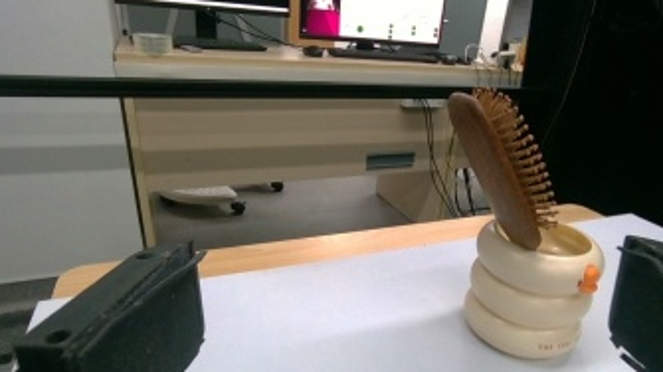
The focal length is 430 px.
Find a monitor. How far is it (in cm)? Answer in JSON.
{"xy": [367, 18], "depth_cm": 174.2}
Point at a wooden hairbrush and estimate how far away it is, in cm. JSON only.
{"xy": [501, 149], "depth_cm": 28.9}
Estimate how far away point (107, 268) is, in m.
0.478
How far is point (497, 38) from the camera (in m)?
4.690
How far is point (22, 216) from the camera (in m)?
1.252
